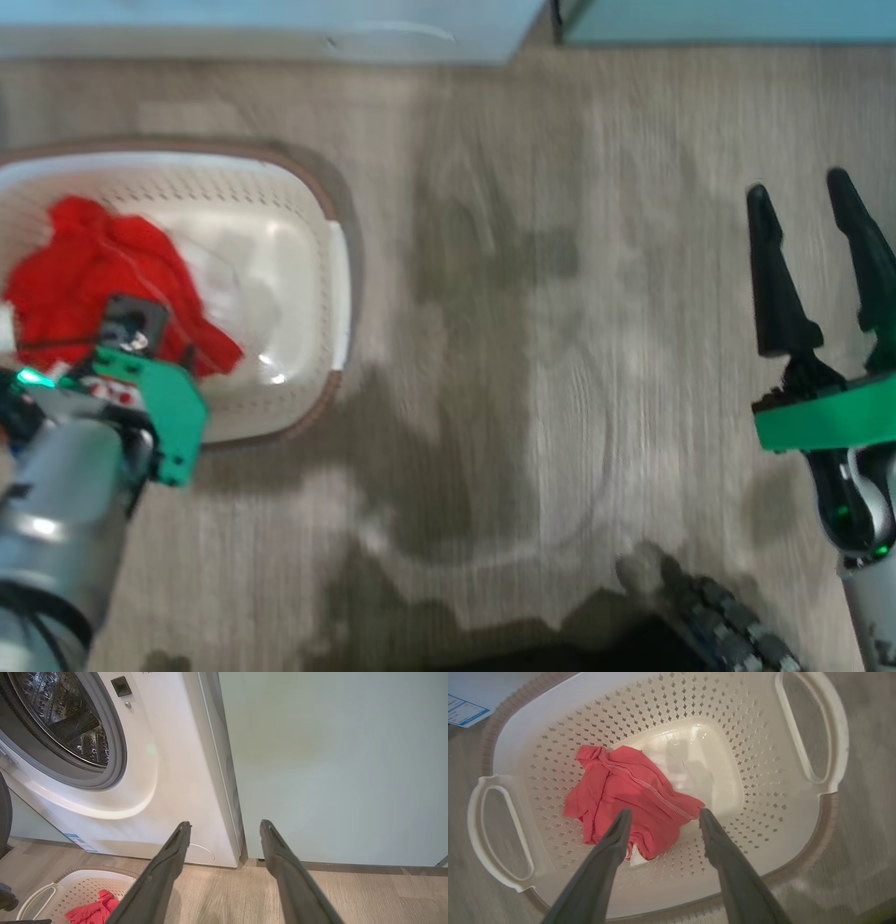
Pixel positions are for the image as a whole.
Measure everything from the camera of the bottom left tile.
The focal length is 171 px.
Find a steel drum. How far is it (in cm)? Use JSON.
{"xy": [66, 717], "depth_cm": 48.7}
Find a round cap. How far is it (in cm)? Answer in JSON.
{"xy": [199, 854], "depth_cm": 47.2}
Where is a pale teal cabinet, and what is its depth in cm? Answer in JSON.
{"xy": [332, 759], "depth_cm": 22.9}
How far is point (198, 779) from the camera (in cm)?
28.7
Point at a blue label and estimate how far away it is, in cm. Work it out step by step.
Position in the image: (78, 841)
Edge pixels: (68, 833), (92, 852)
Apparent size = √((92 - 68)² + (852 - 833)²) = 31 px
Physical size ≈ 10.8 cm
Depth = focal length × physical size / apparent size = 171 × 10.8 / 31 = 59.6 cm
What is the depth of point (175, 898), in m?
0.482
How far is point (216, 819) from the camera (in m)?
0.350
